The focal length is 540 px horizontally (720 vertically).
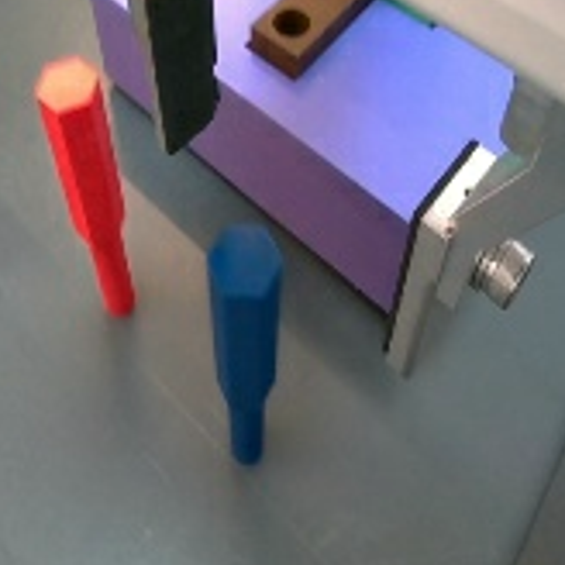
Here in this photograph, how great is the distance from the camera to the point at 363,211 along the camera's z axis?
24.6 centimetres

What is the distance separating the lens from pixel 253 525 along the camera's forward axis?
0.728 feet

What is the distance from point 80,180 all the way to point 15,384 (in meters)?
0.09

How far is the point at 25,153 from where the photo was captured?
316mm

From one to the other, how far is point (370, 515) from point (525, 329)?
0.371 ft

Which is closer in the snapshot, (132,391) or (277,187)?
(132,391)

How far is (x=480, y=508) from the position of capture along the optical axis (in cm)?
23.1

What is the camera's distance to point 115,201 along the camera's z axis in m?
0.22

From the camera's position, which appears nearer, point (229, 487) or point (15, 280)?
point (229, 487)

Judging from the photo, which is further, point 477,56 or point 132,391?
point 477,56

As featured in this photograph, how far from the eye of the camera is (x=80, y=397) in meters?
0.24

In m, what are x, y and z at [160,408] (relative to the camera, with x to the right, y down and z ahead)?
(-0.057, 0.044, 0.244)

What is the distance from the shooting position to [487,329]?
0.27m

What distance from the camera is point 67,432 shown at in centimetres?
23.6

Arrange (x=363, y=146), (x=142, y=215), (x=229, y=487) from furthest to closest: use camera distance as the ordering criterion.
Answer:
(x=142, y=215) → (x=363, y=146) → (x=229, y=487)

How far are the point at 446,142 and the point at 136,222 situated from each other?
0.16 m

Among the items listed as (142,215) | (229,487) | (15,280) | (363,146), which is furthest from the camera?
(142,215)

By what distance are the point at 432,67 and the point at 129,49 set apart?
0.550 feet

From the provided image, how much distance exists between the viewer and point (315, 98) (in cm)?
26.4

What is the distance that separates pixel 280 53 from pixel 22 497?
7.67 inches

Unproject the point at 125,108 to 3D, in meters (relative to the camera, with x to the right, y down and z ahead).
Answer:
(-0.098, -0.081, 0.337)

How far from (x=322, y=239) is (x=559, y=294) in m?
0.13

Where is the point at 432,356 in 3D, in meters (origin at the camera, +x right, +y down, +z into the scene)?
(0.073, 0.027, 0.265)
